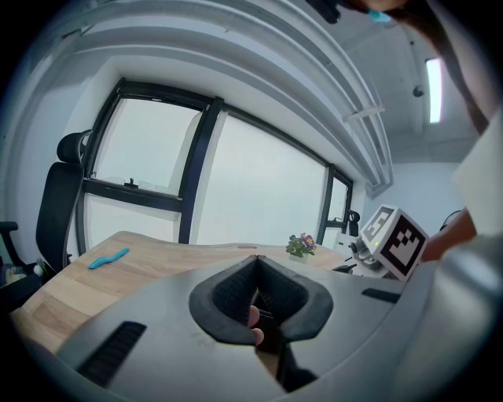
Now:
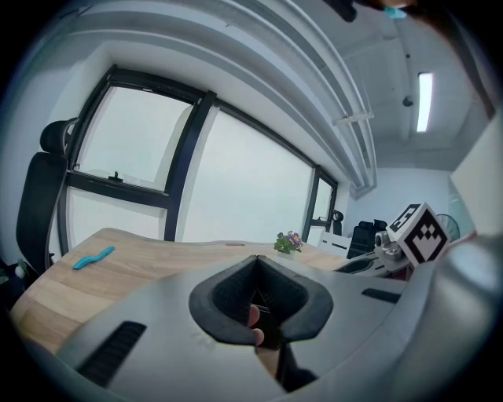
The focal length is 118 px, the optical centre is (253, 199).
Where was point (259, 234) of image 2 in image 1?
[273, 236]
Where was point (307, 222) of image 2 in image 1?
[322, 224]
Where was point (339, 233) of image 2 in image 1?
[356, 234]
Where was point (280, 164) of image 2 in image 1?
[292, 165]
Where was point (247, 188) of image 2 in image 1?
[260, 191]
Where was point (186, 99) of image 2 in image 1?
[195, 106]
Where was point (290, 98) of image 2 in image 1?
[297, 97]
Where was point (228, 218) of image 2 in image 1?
[241, 221]
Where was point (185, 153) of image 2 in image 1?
[197, 158]
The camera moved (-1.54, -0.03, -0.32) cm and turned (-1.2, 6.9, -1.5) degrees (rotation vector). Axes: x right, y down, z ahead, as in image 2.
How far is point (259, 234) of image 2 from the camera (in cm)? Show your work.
Match in image 1: (273, 236)
Lens distortion: small
Corrected for the turn = (273, 236) rotated by (1.2, -6.9, 1.5) degrees = (258, 233)
Disparity in x = 258 - 259 = -1 px, too small to triangulate
Estimated depth ≈ 122.0 cm
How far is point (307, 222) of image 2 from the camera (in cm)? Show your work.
Match in image 1: (322, 224)
Lens distortion: too large to triangulate
Estimated depth ≈ 160.1 cm
